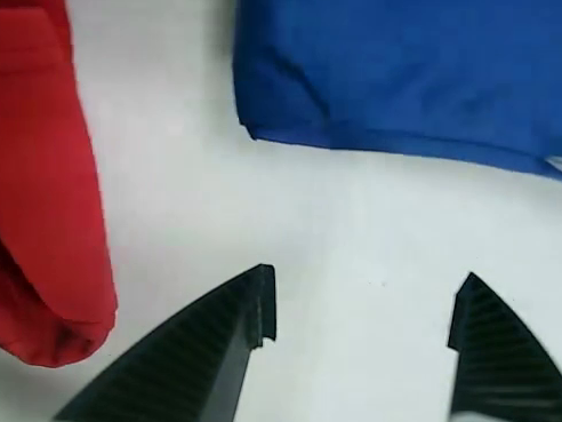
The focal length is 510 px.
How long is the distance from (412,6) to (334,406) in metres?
0.176

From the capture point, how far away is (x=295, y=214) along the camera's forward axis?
0.195 m

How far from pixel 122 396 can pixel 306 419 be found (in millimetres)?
172

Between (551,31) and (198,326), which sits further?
(551,31)

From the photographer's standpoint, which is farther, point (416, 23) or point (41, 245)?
point (41, 245)

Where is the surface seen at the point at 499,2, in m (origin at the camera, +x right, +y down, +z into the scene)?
(0.060, -0.057, 0.139)

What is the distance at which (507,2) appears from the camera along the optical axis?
5.49 inches

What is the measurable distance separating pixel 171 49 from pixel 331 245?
3.59 inches

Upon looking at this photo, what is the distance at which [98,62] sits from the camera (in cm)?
17.7

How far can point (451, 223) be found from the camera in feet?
0.628

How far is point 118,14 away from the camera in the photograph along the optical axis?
169mm

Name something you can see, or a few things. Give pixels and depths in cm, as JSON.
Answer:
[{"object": "blue shirt", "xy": [454, 39], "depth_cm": 14.2}]

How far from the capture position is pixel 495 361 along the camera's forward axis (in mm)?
94

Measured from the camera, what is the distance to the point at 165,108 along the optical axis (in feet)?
0.596

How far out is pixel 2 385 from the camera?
9.76 inches

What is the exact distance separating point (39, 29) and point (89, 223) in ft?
0.204

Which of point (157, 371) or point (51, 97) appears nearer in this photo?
point (157, 371)

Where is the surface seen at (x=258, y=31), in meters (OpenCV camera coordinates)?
(-0.006, -0.049, 0.141)
